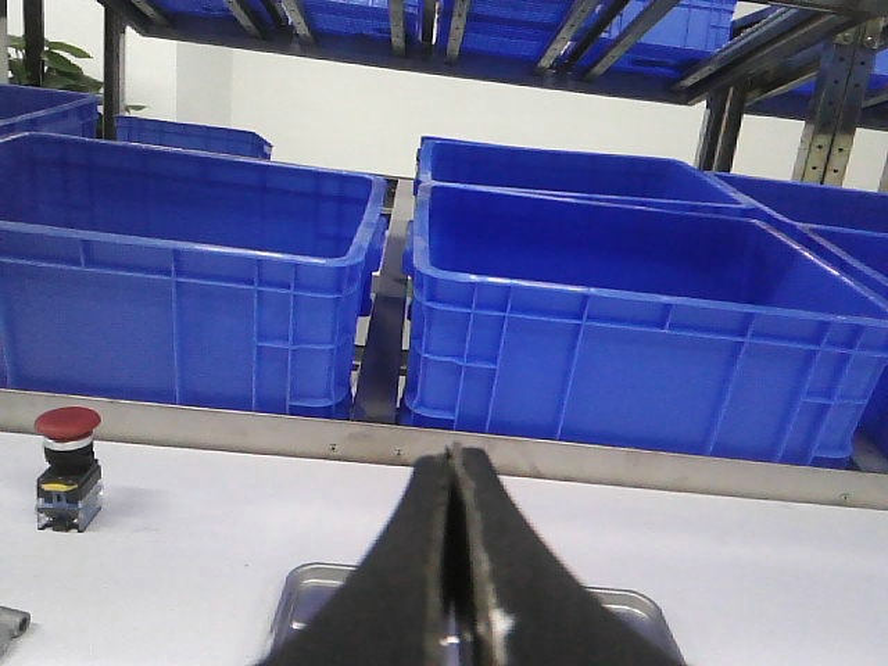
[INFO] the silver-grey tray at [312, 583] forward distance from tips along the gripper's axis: 24.8 cm.
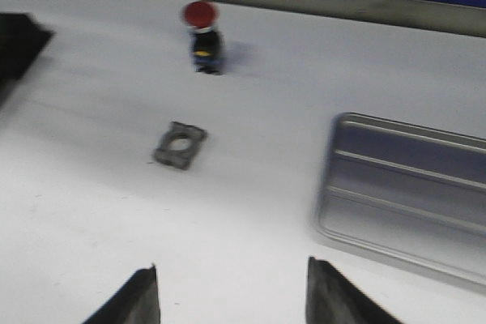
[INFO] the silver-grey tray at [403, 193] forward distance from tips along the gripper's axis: 25.6 cm.
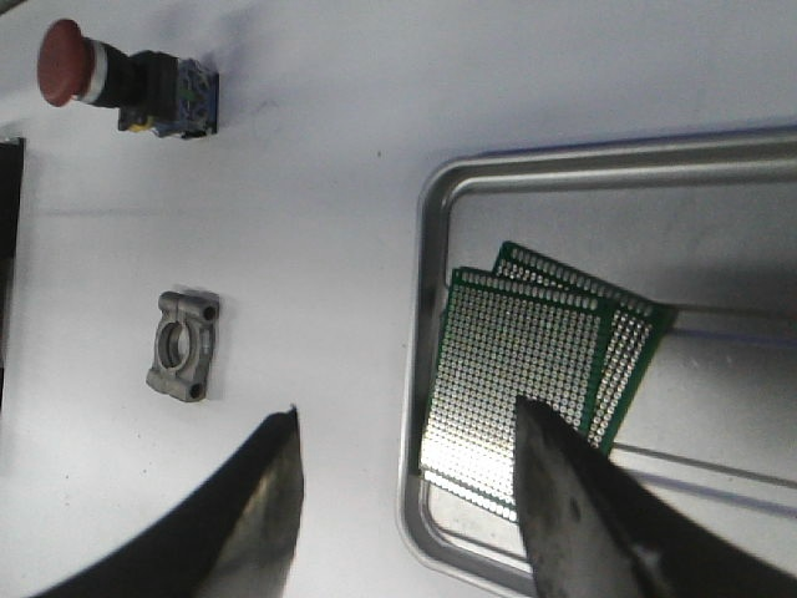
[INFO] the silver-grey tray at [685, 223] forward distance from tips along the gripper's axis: 8.1 cm.
